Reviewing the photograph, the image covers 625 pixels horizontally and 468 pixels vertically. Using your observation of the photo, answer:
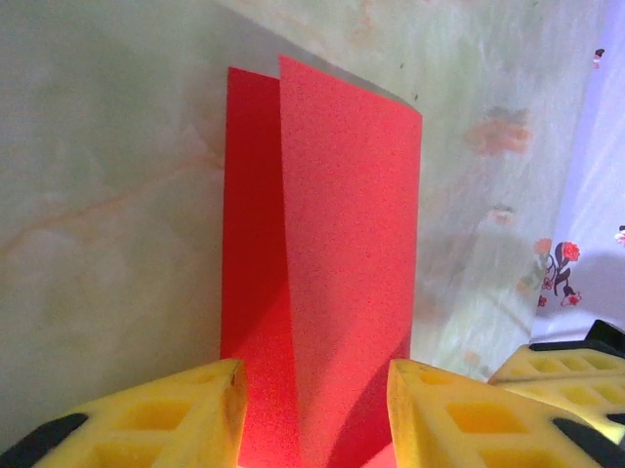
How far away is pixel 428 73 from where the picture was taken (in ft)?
0.50

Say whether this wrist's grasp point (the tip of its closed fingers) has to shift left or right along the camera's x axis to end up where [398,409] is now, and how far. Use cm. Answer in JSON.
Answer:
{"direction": "right", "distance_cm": 1.8}

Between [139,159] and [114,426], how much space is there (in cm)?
4.6

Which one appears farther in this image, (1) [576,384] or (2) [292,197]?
(1) [576,384]

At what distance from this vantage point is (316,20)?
0.325 ft

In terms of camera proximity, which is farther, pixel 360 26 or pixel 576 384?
pixel 576 384

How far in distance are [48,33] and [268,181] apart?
0.05 meters

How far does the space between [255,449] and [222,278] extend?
2.11 inches

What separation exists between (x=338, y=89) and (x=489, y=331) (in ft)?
1.02

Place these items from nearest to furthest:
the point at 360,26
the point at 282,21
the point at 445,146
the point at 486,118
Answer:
the point at 282,21 → the point at 360,26 → the point at 445,146 → the point at 486,118

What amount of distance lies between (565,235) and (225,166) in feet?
2.19

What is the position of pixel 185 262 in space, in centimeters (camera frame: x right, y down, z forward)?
(-2.8, 0.6, 8.3)

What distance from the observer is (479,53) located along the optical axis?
191 millimetres

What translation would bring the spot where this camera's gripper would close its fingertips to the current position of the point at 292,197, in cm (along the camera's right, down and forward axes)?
(-0.6, -3.9, 0.5)

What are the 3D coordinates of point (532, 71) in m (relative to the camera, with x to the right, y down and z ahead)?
(0.162, -0.120, 0.280)

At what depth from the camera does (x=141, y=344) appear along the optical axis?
0.08 m

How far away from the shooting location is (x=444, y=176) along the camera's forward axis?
0.19m

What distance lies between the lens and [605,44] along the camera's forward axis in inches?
21.81

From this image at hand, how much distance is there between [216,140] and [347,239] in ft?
0.18

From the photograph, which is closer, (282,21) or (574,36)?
(282,21)

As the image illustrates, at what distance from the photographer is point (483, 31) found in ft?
0.62

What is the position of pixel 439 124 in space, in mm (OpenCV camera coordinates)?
(57, -49, 171)

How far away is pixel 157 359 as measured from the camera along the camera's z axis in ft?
0.27

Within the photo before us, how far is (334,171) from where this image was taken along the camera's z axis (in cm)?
11.1

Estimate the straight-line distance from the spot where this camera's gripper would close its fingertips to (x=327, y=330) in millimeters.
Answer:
28

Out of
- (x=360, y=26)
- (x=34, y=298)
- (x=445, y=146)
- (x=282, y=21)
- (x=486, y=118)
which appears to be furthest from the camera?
(x=486, y=118)

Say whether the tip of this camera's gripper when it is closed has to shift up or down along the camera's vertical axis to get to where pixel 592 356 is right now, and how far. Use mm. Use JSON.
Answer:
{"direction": "down", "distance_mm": 23}
